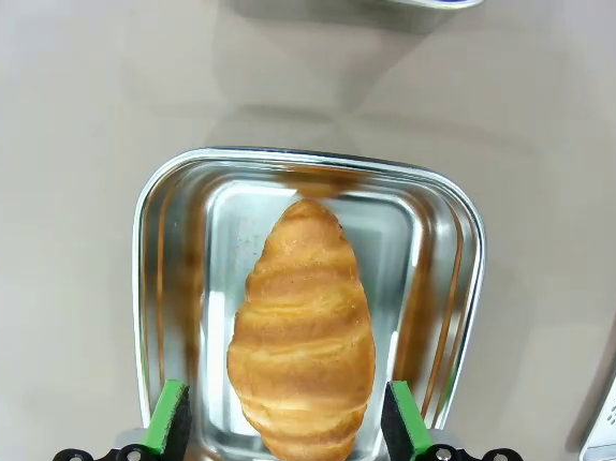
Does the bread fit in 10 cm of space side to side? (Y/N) Y
